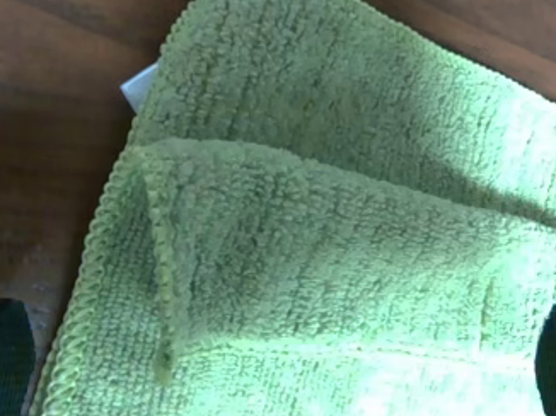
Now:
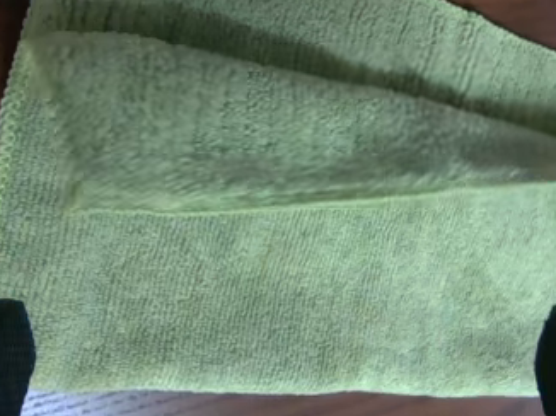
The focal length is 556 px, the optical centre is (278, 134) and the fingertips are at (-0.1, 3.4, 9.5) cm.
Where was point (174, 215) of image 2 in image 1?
[284, 368]
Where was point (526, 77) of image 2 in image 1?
out of view
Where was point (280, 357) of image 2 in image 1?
out of view
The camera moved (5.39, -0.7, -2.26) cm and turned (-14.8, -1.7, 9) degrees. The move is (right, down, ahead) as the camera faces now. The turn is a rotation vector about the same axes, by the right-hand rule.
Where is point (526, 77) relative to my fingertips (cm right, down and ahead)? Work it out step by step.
Match in image 1: out of view, so can't triangulate
Depth by eye ≈ 23.4 cm
Right of the camera = (x − centre x) × depth / focal length = (526 − 278) × 23.4 / 556 = 10.4 cm
Down from the camera = (y − centre y) × depth / focal length = (77 − 134) × 23.4 / 556 = -2.4 cm
From the fingertips = (right, down, depth) − fingertips = (10.4, -2.4, 23.4) − (-0.1, 3.4, 9.5) = (10.5, -5.8, 13.9) cm
Is that point where the fingertips would close? no
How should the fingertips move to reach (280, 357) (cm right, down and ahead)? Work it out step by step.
Match in image 1: out of view, so can't triangulate
Depth by eye ≈ 20.0 cm
Right of the camera = (x − centre x) × depth / focal length = (280 − 278) × 20.0 / 556 = 0.1 cm
Down from the camera = (y − centre y) × depth / focal length = (357 − 134) × 20.0 / 556 = 8.0 cm
From the fingertips = (right, down, depth) − fingertips = (0.1, 8.0, 20.0) − (-0.1, 3.4, 9.5) = (0.2, 4.6, 10.5) cm
Is that point where the fingertips would close? no
